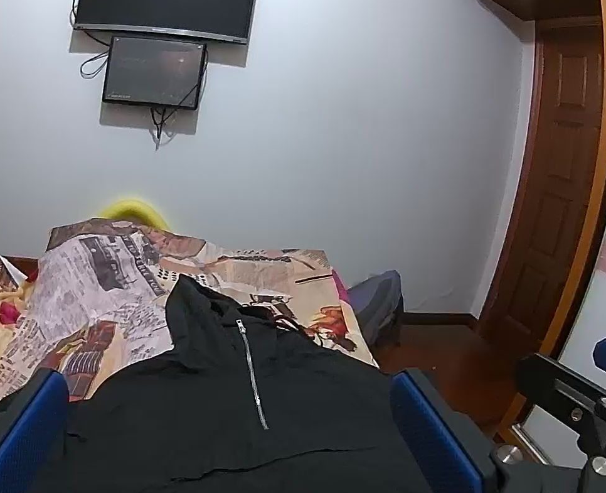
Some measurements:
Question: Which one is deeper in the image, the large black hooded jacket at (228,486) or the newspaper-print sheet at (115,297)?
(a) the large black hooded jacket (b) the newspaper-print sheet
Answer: b

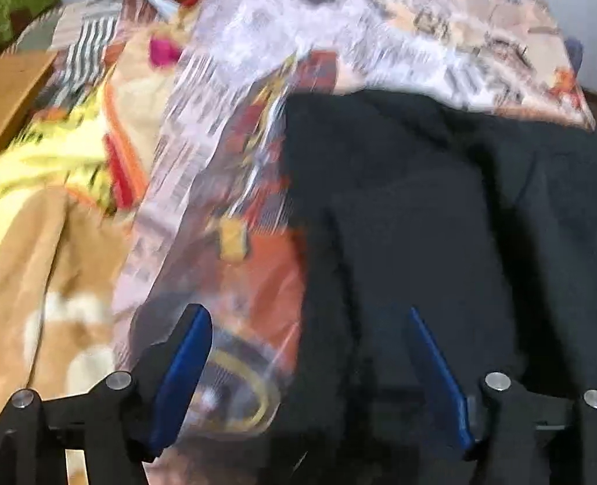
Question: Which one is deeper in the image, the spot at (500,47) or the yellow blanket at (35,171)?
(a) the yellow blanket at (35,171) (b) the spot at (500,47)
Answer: b

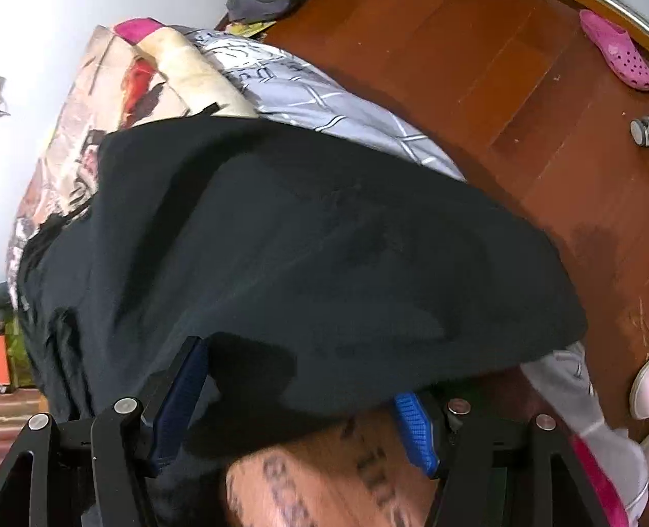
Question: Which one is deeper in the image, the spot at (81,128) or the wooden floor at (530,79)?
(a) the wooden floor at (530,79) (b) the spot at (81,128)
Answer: a

